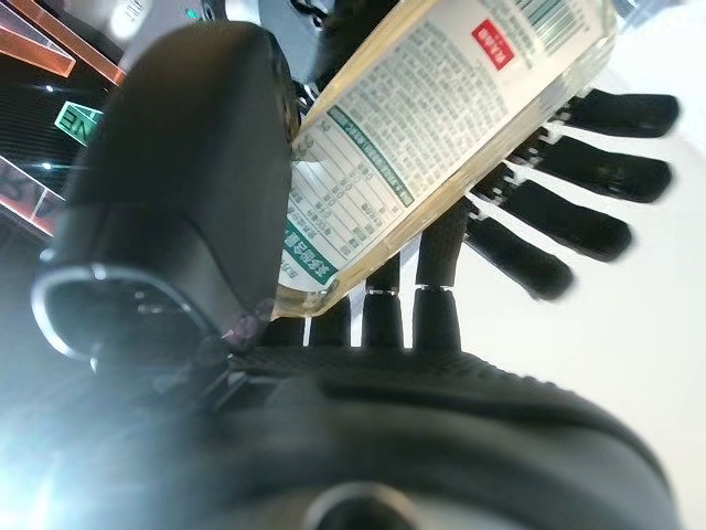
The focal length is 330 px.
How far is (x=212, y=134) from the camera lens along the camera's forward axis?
0.05 meters

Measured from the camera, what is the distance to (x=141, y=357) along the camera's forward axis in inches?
1.97

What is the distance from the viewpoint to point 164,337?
0.162 ft

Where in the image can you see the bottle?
[441,110]

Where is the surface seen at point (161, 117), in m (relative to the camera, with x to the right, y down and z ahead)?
(-0.026, -0.023, 0.053)

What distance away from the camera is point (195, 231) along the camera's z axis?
4.7 cm

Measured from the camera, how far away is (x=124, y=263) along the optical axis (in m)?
0.04

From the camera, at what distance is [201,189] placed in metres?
0.05

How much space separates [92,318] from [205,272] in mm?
17

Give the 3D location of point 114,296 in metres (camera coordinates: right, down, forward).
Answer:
(-0.029, 0.005, 0.045)

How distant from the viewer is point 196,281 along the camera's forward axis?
0.05 m

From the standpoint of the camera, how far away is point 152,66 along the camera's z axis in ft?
0.19
